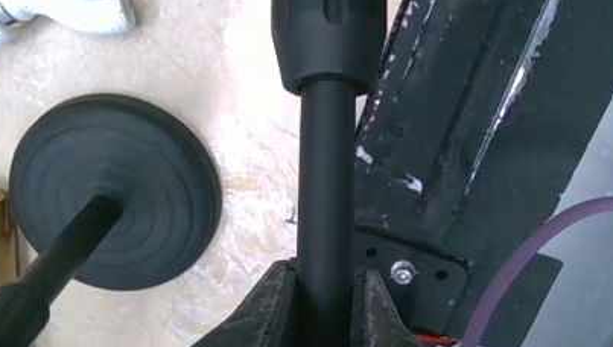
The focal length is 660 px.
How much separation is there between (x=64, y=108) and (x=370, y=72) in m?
0.243

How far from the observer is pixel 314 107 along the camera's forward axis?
0.429 feet

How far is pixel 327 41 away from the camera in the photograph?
12.7 cm

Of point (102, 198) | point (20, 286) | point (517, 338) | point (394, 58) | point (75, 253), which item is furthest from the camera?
point (517, 338)

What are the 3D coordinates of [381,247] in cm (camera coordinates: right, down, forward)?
(4.0, 3.9, 34.7)

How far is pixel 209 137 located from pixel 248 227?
55 millimetres

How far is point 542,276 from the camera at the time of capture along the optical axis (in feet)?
1.140

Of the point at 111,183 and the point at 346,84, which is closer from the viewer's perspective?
the point at 346,84

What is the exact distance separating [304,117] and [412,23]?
0.194 meters

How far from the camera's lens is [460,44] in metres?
0.309

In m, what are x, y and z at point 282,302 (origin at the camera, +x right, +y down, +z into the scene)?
(-0.004, 0.023, 0.116)

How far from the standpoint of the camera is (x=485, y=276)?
0.351 meters

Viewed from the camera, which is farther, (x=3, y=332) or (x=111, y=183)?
(x=111, y=183)

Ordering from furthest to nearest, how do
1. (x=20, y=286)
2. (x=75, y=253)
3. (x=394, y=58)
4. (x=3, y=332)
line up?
1. (x=394, y=58)
2. (x=75, y=253)
3. (x=20, y=286)
4. (x=3, y=332)

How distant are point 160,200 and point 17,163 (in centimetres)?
7.5

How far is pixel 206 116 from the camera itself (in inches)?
13.42

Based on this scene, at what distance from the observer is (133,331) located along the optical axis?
396 millimetres

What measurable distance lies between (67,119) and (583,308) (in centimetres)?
29.2

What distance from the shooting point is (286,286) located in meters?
0.125

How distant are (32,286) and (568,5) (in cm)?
26.0

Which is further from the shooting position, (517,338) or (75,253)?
(517,338)

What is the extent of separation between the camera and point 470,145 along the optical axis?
32.6 centimetres

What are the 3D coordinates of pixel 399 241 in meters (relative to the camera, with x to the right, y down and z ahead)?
(0.050, 0.036, 0.348)
